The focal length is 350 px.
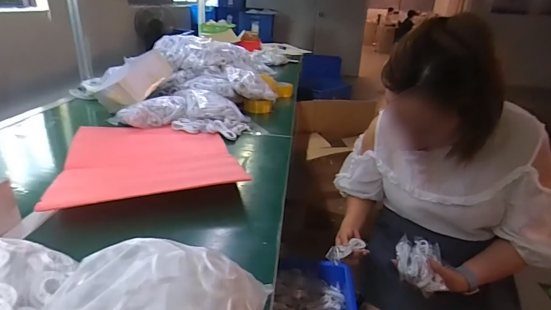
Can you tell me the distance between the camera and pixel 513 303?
0.787m

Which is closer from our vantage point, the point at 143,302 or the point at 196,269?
the point at 143,302

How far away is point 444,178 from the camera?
2.627 feet

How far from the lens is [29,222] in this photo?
0.660 meters

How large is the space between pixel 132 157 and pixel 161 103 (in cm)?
29.3

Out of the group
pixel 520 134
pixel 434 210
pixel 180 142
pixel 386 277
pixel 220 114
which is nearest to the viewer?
pixel 520 134

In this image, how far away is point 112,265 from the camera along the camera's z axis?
1.423ft

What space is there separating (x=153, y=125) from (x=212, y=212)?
408 millimetres

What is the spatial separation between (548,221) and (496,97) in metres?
0.308

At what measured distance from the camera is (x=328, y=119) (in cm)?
171.2

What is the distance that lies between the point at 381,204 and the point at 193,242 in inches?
21.53

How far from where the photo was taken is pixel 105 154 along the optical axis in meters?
0.869

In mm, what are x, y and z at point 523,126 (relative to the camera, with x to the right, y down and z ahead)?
(480, -55, 672)

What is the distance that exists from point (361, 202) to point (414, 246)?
24.2 centimetres

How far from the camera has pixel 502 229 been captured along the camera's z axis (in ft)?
2.558

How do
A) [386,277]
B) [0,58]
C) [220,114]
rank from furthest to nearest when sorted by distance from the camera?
[0,58], [220,114], [386,277]

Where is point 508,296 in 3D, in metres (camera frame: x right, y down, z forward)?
(0.525, 0.318, 0.780)

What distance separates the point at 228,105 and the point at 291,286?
1.990ft

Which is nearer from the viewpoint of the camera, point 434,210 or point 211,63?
point 434,210

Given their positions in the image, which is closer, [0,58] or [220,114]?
[220,114]

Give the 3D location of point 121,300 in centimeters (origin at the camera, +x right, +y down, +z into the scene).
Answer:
(-16.1, 15.3, 36.3)

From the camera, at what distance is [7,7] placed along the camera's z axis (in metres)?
2.054

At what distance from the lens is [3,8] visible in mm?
2019
